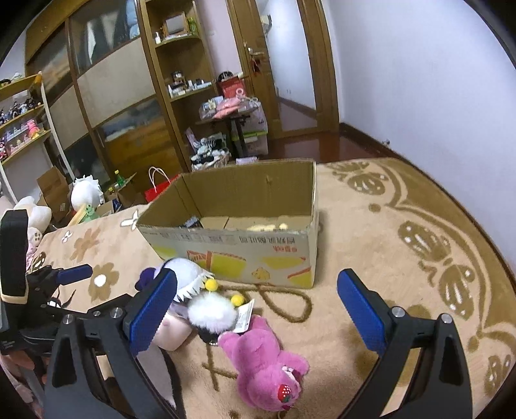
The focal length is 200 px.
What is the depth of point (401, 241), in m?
0.250
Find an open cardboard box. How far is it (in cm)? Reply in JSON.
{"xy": [238, 244], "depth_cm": 20.9}
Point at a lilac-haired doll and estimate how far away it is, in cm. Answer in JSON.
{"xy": [183, 274], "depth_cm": 21.3}
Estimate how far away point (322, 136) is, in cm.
189.1
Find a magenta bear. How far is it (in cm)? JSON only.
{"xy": [267, 364], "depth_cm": 15.3}
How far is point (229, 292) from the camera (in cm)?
26.4
